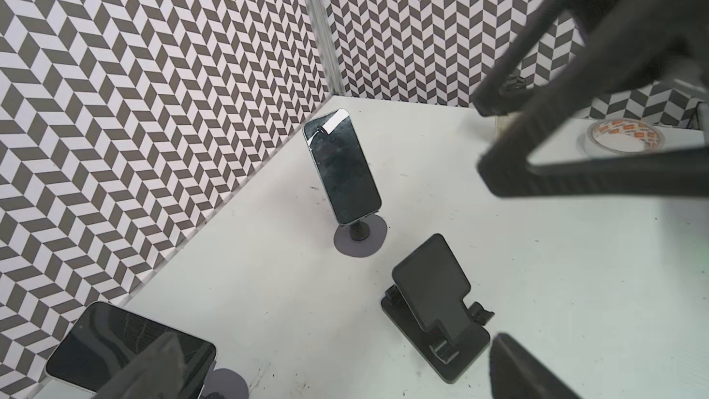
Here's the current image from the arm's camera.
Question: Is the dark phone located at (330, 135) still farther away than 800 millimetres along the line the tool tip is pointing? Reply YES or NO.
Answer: NO

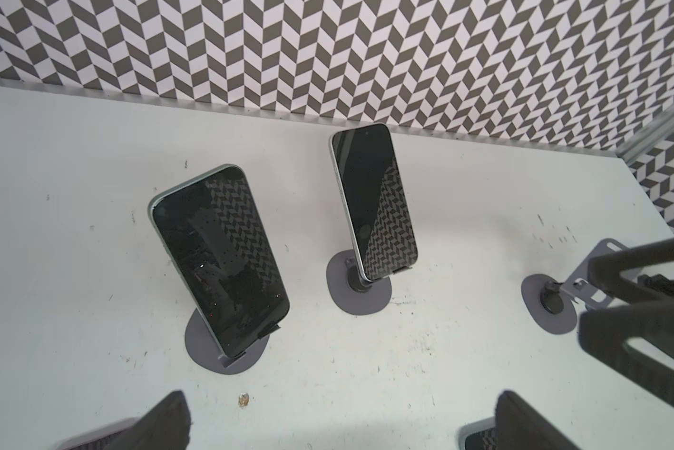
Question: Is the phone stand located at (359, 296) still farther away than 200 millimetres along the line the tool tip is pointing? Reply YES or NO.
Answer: YES

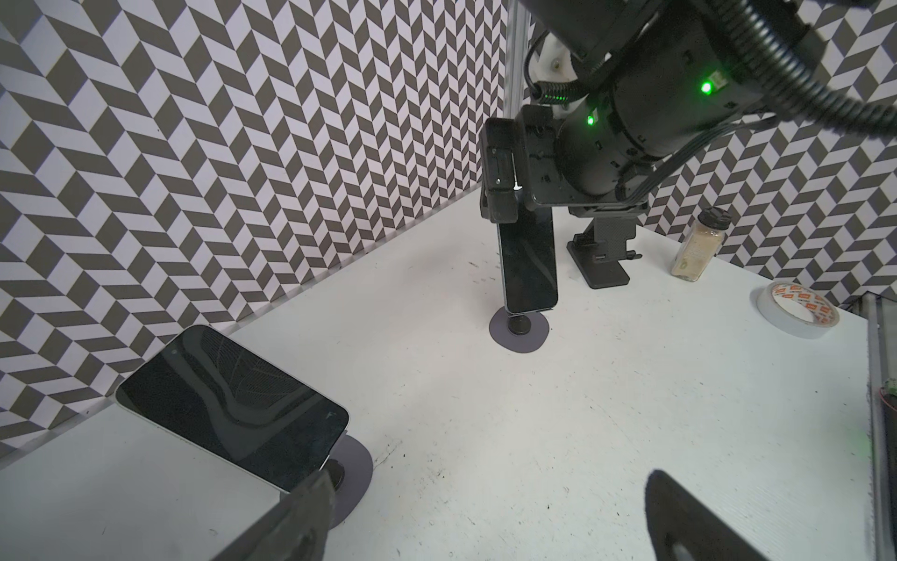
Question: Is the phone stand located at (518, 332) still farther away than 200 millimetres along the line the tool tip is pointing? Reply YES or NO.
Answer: YES

